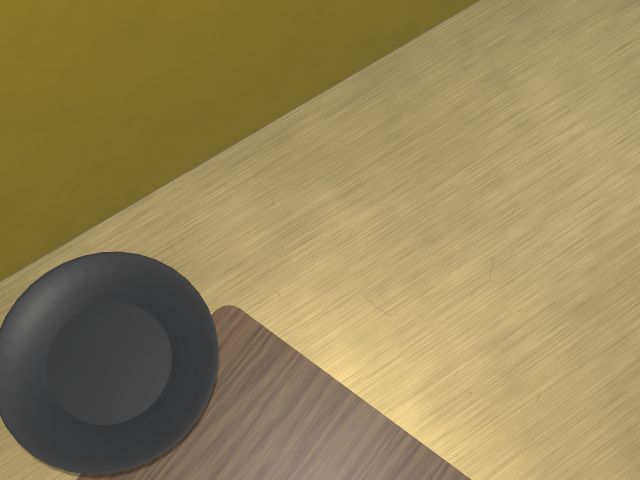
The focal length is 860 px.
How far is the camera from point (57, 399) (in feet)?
1.988

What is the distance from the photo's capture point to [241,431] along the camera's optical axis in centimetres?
60.3

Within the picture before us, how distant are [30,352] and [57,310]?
35 mm

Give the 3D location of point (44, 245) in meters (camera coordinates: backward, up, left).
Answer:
(-1.072, -0.007, 0.344)

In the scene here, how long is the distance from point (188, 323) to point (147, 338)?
0.107 ft

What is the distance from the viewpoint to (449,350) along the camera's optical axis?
626mm

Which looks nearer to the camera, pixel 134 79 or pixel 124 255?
pixel 124 255

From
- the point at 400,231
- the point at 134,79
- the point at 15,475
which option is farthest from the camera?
the point at 134,79

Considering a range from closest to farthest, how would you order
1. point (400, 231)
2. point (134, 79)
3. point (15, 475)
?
1. point (15, 475)
2. point (400, 231)
3. point (134, 79)

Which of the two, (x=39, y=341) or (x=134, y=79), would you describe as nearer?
(x=39, y=341)

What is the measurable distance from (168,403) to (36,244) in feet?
1.736

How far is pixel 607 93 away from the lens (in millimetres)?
705

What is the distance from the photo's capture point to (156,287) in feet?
2.061

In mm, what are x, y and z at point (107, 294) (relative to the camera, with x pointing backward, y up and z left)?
(-631, -40, 156)

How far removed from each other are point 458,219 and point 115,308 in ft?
0.878

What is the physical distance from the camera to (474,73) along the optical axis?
71.0 centimetres

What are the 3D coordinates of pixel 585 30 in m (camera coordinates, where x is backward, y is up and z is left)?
(-0.726, 0.177, -0.225)

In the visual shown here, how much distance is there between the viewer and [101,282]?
630 mm

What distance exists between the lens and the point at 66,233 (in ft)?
3.544

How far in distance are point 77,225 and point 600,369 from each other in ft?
2.274

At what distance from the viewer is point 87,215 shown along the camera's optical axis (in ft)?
3.525

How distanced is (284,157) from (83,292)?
186mm

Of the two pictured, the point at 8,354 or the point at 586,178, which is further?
the point at 586,178
